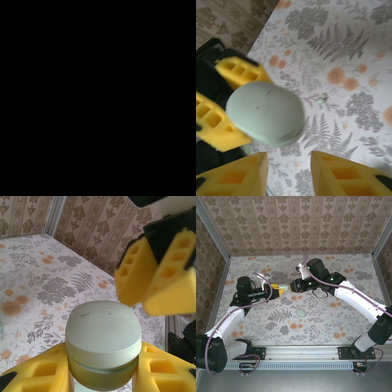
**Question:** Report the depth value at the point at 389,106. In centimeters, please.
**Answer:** 29.8 cm

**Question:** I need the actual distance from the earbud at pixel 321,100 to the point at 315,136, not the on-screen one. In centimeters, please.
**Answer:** 8.3 cm

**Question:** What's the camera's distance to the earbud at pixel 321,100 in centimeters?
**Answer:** 36.6 cm

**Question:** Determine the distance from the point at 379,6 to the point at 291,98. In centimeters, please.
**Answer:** 37.0 cm

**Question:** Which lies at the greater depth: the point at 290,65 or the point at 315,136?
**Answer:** the point at 290,65

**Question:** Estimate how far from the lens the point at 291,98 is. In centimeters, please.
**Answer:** 10.9 cm

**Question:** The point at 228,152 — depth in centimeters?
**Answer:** 43.1 cm

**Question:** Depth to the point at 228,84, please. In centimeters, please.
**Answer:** 15.8 cm

